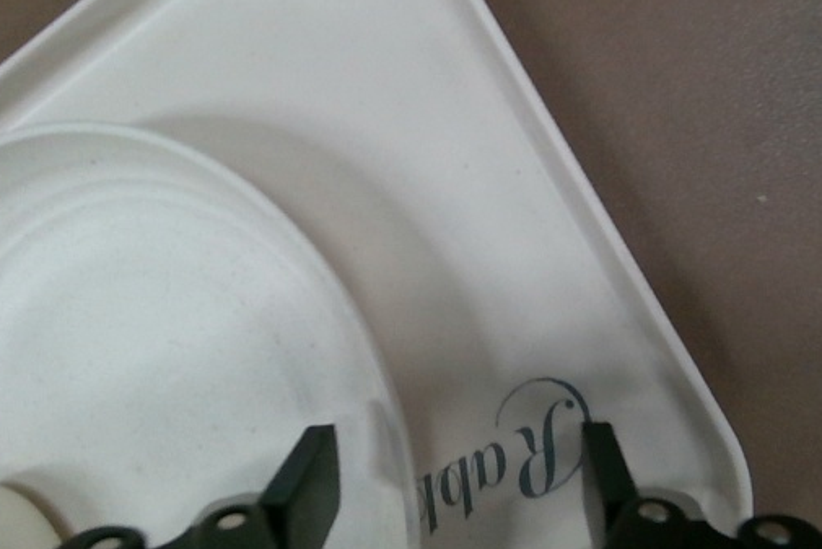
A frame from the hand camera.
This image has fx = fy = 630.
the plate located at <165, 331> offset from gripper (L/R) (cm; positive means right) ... -8.5
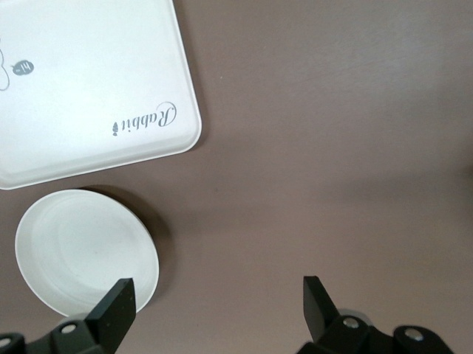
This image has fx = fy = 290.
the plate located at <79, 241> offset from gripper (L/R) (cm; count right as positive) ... -21.0
